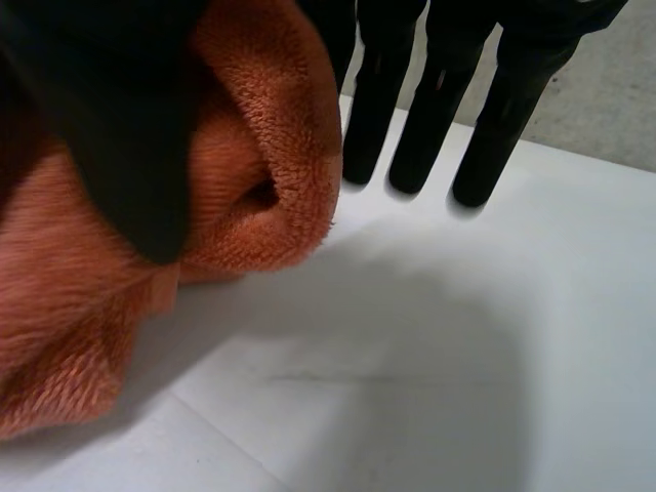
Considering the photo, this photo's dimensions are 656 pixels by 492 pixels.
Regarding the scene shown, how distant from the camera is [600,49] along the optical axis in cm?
45.7

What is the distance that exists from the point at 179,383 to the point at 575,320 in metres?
0.168

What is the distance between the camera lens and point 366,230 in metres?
0.230

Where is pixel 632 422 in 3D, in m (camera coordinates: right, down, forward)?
(0.103, 0.060, 0.134)

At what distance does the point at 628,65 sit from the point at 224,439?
1.836 feet

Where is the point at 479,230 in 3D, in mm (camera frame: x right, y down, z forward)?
(96, -8, 250)

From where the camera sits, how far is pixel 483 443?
0.120m

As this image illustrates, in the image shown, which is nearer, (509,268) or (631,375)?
(631,375)

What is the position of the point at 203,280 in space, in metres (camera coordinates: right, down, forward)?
(-0.050, 0.016, 0.168)

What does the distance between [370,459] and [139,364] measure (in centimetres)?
7.8

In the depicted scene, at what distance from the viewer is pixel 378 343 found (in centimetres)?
15.2

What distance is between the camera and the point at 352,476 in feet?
0.352

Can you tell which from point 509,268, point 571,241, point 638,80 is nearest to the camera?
point 509,268

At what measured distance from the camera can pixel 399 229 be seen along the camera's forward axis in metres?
0.237

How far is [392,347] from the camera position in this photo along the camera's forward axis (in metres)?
0.151

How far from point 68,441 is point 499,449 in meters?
0.121

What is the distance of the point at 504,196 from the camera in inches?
12.26

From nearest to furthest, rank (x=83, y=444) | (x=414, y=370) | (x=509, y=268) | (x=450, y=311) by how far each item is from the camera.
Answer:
(x=83, y=444)
(x=414, y=370)
(x=450, y=311)
(x=509, y=268)

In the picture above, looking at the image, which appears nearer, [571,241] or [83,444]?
[83,444]

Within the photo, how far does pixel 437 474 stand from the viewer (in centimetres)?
11.0

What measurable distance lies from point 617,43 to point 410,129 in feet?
1.540

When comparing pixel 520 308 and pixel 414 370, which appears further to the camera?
pixel 520 308

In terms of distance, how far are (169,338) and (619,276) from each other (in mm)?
233
